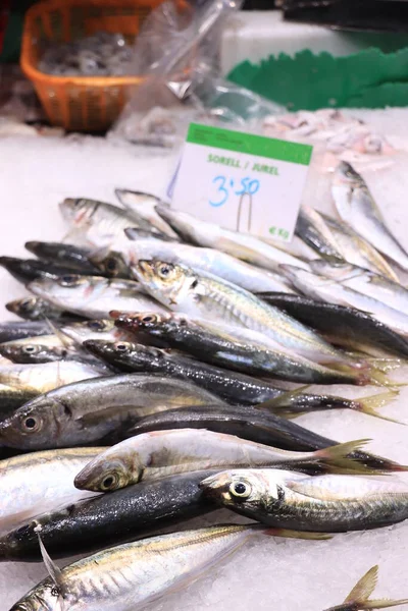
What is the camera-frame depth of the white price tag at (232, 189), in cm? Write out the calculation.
Edge pixels: (178, 166), (303, 194)
Physical size across the view ≈ 11.9 cm
Apparent size = √((303 - 178)² + (194 - 166)²) = 128 px
Focal length ≈ 1040 px
Depth = focal length · physical size / apparent size = 1040 · 11.9 / 128 = 96.7 cm
